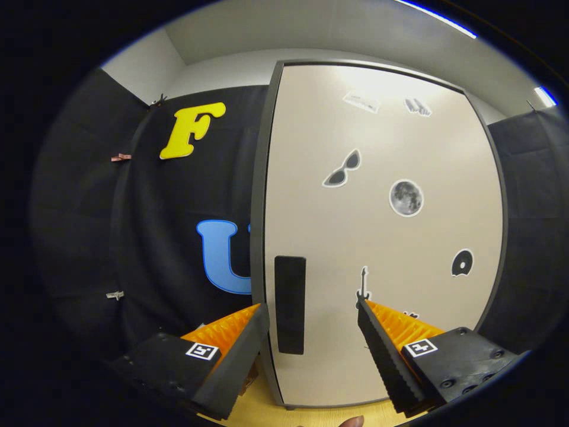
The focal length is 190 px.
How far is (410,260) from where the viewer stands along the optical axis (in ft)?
0.601

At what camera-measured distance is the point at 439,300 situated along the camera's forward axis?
168 millimetres

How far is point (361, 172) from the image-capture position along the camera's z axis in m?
0.203

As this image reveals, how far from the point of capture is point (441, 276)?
0.565 feet

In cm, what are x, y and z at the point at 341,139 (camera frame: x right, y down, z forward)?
(6.5, -10.3, 21.1)

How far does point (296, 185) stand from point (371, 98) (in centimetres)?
18.7

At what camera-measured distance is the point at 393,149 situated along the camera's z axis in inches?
7.86

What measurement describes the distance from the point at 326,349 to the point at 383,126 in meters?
0.336

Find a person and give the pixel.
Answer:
(352,421)

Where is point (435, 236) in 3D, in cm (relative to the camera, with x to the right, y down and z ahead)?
(17.9, 3.1, 18.0)

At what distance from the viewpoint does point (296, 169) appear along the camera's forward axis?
0.705ft

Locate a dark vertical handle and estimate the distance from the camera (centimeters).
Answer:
[290, 304], 19.0 centimeters

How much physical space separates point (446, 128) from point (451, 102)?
96mm

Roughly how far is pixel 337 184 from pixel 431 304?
8.49 inches

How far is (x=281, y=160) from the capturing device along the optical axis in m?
0.219

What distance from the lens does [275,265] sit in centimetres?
19.8
